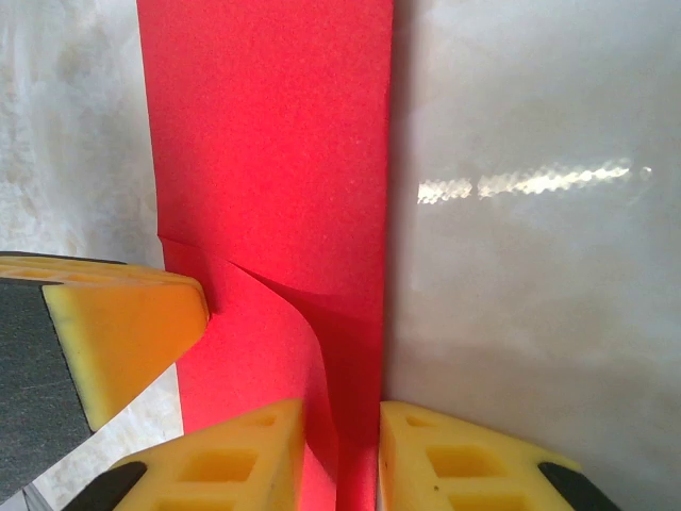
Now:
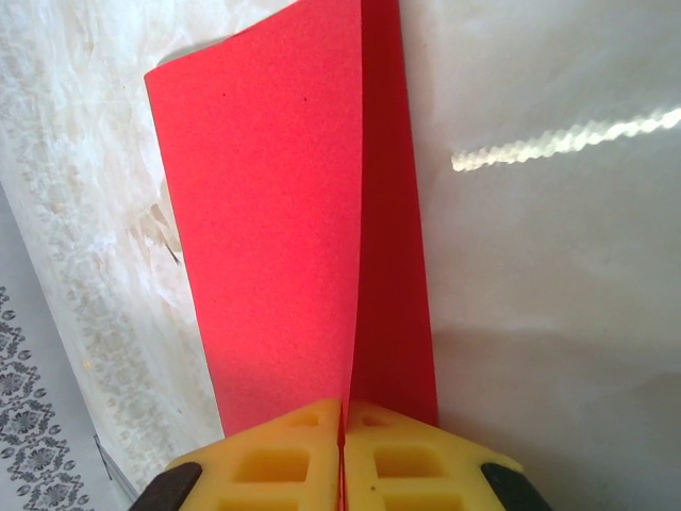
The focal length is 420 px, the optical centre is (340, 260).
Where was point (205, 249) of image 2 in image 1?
[309, 224]
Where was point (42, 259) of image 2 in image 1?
out of view
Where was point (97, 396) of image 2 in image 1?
hidden
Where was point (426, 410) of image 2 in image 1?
moved
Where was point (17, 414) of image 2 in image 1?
out of view
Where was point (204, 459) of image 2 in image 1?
on the gripper
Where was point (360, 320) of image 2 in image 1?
moved
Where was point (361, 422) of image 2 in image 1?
on the gripper
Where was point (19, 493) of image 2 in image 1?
out of view
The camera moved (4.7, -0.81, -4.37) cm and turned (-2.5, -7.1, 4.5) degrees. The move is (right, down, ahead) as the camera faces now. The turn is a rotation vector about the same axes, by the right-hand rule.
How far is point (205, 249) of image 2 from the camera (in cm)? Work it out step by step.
Same point in image 1: (309, 224)
Lens distortion: small
Without the rotation = (309, 224) rotated by (2.5, 7.1, -4.5) degrees = (358, 206)
Disparity in x = 358 - 205 = 153 px
Pixels from centre = 358 - 340 = 18 px
Depth = (focal length * move right - pixels from centre * move ahead) / disparity = (420 * 4.7 - 18 * (-4.37)) / 153 = (1974 - (-78.66)) / 153 = 2052.66 / 153 = 13.4 cm
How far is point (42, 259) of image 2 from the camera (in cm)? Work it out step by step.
Same point in image 1: out of view, so can't triangulate
Depth by eye ~ 43.6 cm
